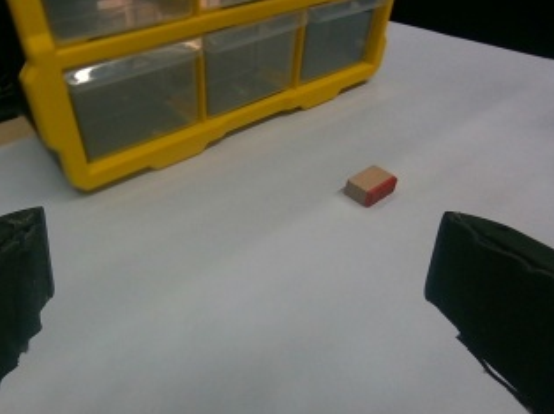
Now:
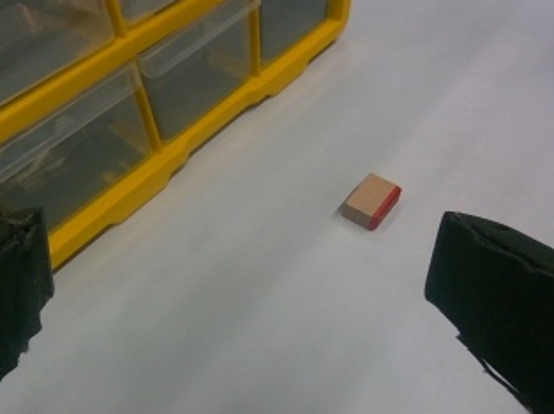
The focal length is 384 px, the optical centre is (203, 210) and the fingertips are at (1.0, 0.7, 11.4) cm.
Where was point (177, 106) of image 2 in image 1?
[224, 89]
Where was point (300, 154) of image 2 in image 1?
[318, 149]
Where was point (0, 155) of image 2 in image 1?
[91, 71]
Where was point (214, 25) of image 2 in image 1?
[267, 29]
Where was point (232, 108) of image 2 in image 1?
[268, 106]
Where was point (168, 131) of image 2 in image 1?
[213, 108]
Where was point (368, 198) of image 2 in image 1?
[367, 179]
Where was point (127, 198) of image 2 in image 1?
[168, 150]
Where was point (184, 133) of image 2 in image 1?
[225, 114]
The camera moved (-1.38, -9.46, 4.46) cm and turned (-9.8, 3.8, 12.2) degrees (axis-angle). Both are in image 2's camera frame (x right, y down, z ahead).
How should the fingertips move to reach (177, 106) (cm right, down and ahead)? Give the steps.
In image 1: (224, 89)
Lens distortion: small
Without the rotation = (224, 89) rotated by (9.8, -3.8, -12.2) degrees = (164, 13)
Disparity in y = 13 - 106 = -93 px
Pixels from centre = 13 - 210 = -197 px
Depth = (focal length * move down - pixels from centre * move ahead) / disparity = (384 * (-9.46) - (-197) * 4.46) / (-93) = (-3632.64 - (-878.62)) / (-93) = -2754.02 / (-93) = 29.6 cm
Right of the camera = (x - centre x) * depth / focal length = (177 - 203) * 29.6 / 384 = -2.0 cm
Down from the camera = (y - centre y) * depth / focal length = (106 - 210) * 29.6 / 384 = -8.0 cm
Offset = (right, down, depth) - fingertips = (-2.0, -8.0, 29.6) - (1.0, 0.7, 11.4) = (-3.0, -8.7, 18.2) cm
Between the fingers? no
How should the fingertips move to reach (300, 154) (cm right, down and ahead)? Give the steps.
In image 1: (318, 149)
Lens distortion: small
Without the rotation = (318, 149) rotated by (9.8, -3.8, -12.2) degrees = (273, 60)
Disparity in y = 60 - 154 = -94 px
Pixels from centre = 60 - 210 = -150 px
Depth = (focal length * move down - pixels from centre * move ahead) / disparity = (384 * (-9.46) - (-150) * 4.46) / (-94) = (-3632.64 - (-669)) / (-94) = -2963.64 / (-94) = 31.5 cm
Right of the camera = (x - centre x) * depth / focal length = (300 - 203) * 31.5 / 384 = 8.0 cm
Down from the camera = (y - centre y) * depth / focal length = (154 - 210) * 31.5 / 384 = -4.6 cm
Offset = (right, down, depth) - fingertips = (8.0, -4.6, 31.5) - (1.0, 0.7, 11.4) = (7.0, -5.3, 20.1) cm
Between the fingers? no
